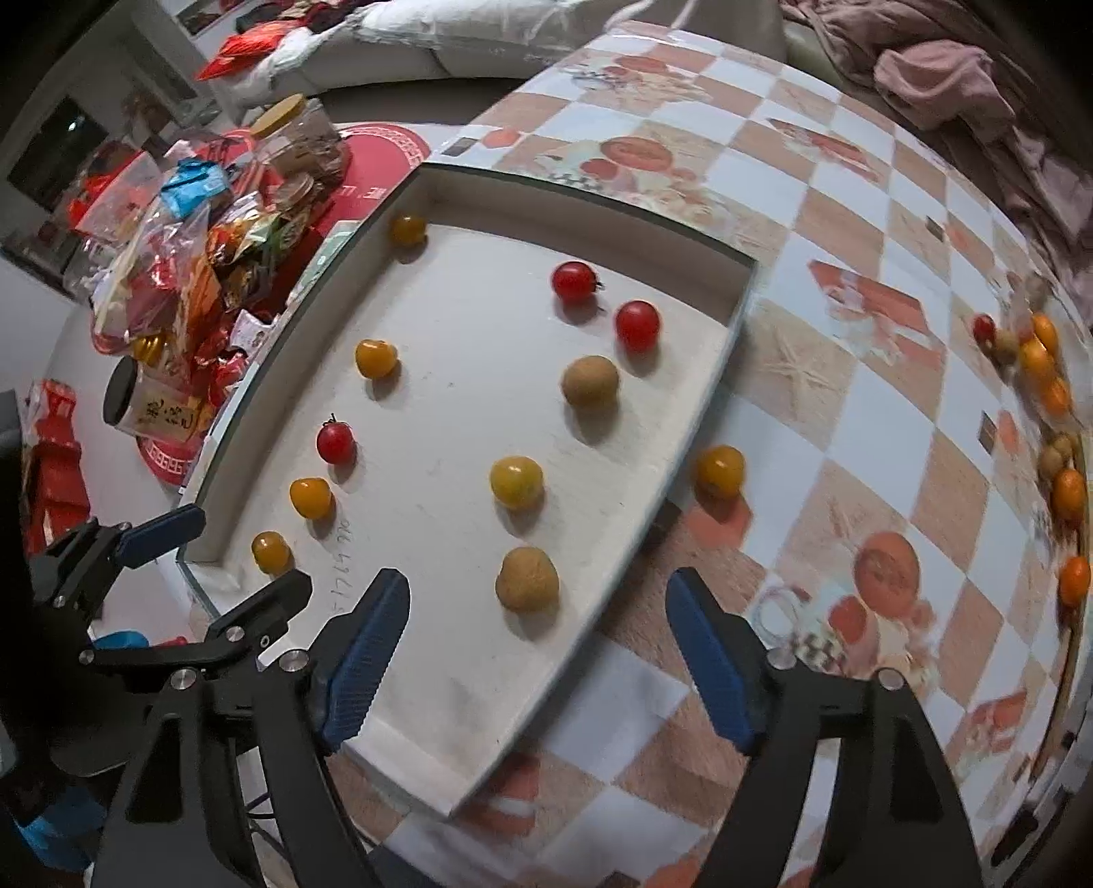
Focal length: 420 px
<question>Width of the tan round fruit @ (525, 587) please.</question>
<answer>25 millimetres</answer>
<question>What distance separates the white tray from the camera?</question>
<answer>206 millimetres</answer>
